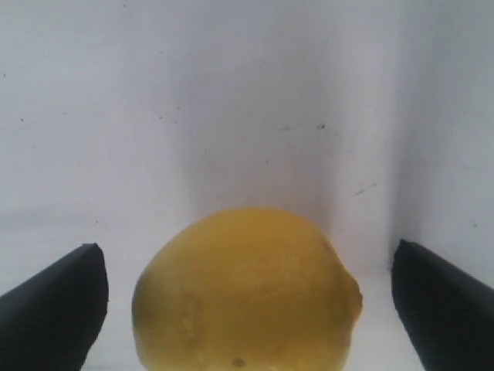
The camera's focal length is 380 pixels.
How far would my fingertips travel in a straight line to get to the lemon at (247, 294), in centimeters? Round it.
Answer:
3 centimeters
